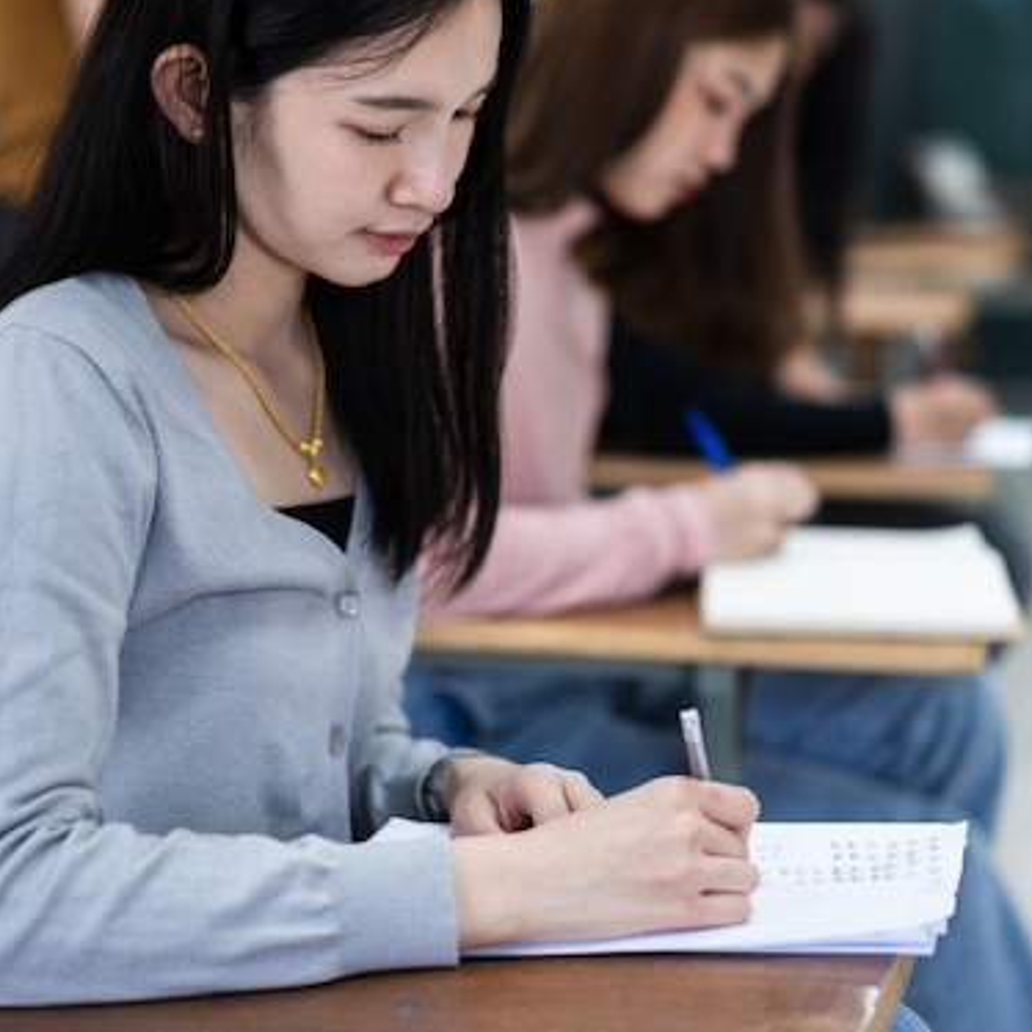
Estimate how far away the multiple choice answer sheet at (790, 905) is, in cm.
114.2
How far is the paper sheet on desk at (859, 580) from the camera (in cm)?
203.7
